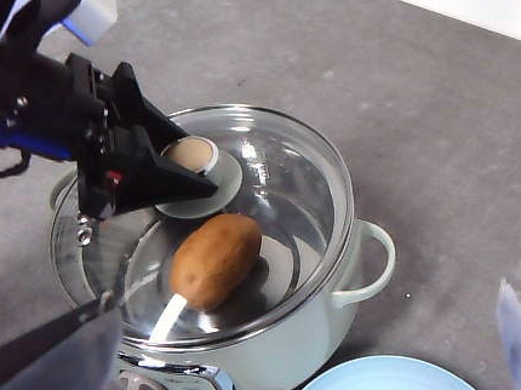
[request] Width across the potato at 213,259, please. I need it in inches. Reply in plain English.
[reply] The span of the potato at 213,259 from edge to edge is 2.4 inches.
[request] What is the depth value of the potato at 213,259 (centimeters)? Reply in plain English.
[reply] Seen from the camera, the potato at 213,259 lies at a depth of 45.3 centimeters.
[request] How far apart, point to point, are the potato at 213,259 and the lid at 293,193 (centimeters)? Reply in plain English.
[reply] The vector from the potato at 213,259 to the lid at 293,193 has a length of 10.3 centimeters.
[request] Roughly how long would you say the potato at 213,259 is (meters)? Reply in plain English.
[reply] Tip to tip, the potato at 213,259 measures about 0.087 meters.
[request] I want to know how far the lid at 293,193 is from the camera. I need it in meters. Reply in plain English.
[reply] In camera coordinates, the lid at 293,193 has a depth of 0.511 meters.
